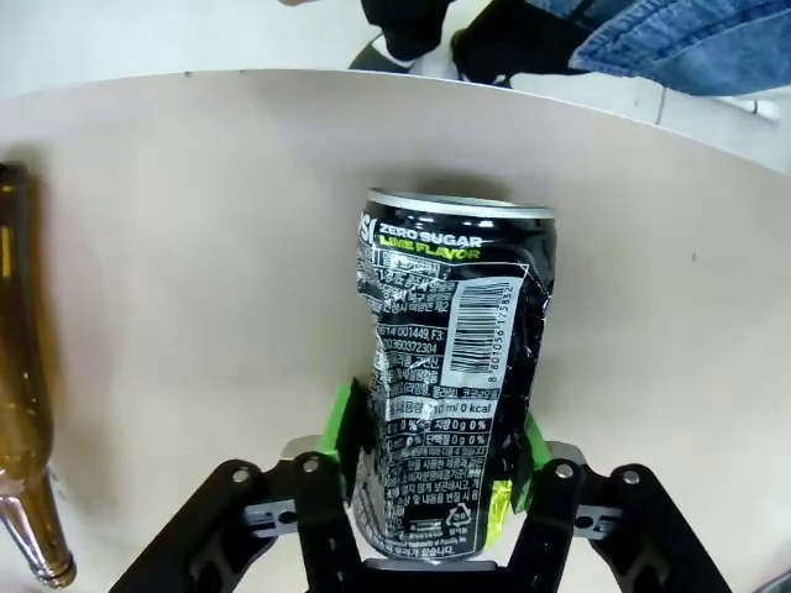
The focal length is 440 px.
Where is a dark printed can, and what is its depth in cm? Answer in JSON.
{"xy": [457, 271], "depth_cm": 9.8}
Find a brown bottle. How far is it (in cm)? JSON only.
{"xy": [53, 562], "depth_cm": 12.1}
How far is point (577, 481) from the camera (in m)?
0.100
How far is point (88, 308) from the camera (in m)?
0.129
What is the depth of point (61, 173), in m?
0.115
